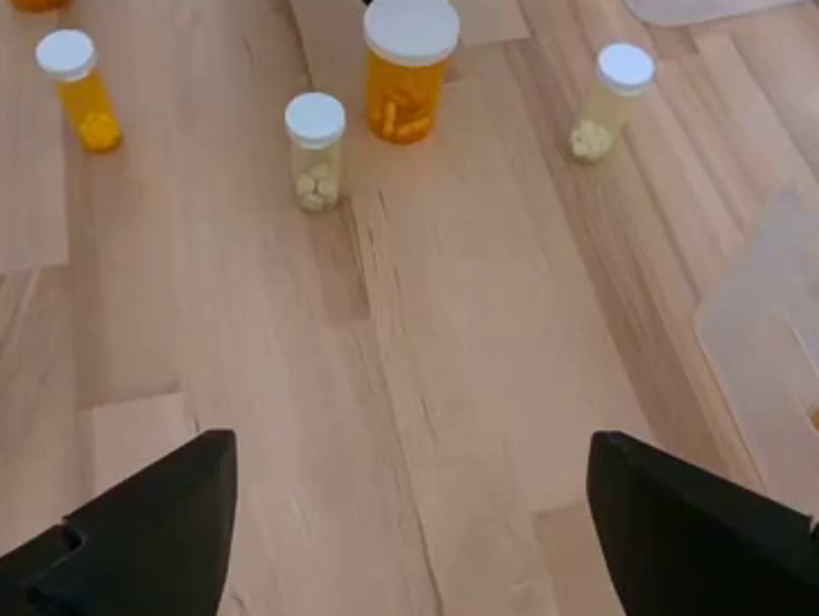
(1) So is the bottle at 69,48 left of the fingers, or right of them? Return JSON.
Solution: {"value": "left"}
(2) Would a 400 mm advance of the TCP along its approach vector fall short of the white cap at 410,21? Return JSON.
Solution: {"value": false}
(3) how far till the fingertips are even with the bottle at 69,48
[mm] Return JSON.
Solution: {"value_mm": 268}
